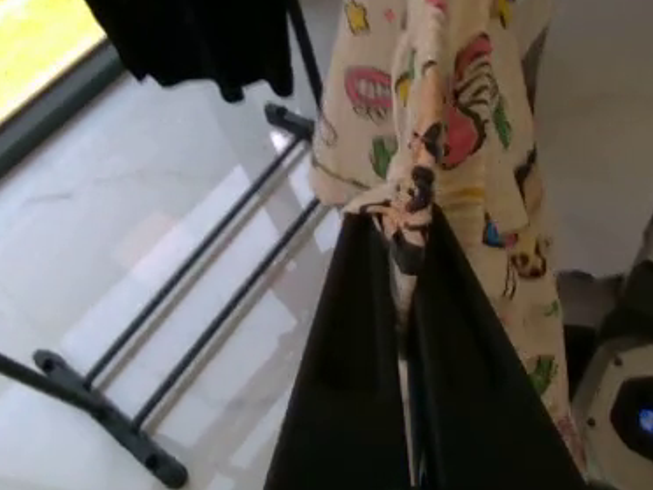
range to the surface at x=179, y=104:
1409 mm
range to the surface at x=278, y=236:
1208 mm
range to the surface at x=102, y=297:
1192 mm
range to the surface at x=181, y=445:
1030 mm
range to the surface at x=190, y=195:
1283 mm
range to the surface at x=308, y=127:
1302 mm
